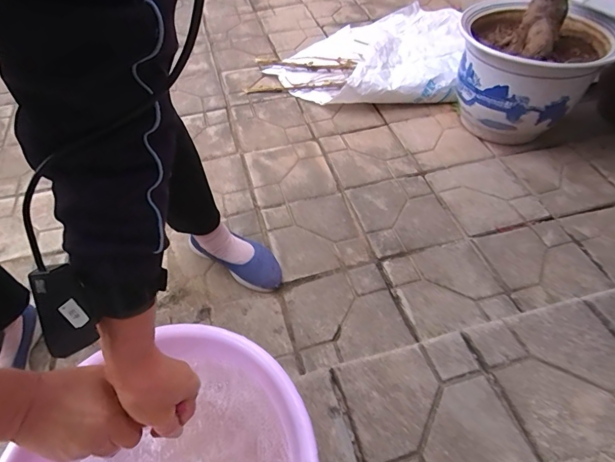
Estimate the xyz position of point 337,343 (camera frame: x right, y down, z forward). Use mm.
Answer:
(60, 228, 787)

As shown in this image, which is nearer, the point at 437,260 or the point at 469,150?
the point at 437,260

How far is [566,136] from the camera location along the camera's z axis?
4.119 ft

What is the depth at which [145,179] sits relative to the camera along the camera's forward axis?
0.287 meters

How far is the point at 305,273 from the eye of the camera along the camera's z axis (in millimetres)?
899

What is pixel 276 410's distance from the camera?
513mm

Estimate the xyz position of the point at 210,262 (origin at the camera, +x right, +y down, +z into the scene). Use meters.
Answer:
(-0.235, 0.074, 0.915)

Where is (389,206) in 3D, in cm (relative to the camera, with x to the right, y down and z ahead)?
(21.5, -6.5, 102.4)

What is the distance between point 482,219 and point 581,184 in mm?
313

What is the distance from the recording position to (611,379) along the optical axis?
623 millimetres

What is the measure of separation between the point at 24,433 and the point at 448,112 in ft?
4.302

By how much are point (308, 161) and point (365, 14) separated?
107.9 centimetres

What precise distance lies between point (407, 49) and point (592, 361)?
1195mm

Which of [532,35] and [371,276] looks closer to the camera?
[371,276]

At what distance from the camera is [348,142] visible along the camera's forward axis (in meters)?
1.196

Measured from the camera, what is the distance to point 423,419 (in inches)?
22.96

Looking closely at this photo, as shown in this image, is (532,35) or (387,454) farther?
(532,35)

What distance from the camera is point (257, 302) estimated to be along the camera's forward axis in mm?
853

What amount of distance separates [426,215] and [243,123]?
0.655 meters

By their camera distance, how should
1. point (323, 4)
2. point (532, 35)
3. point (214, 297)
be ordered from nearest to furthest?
point (214, 297) < point (532, 35) < point (323, 4)

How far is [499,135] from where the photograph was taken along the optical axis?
1140 millimetres

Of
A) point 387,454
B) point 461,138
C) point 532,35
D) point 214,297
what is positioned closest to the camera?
point 387,454

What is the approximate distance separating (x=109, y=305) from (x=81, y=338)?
0.105 feet
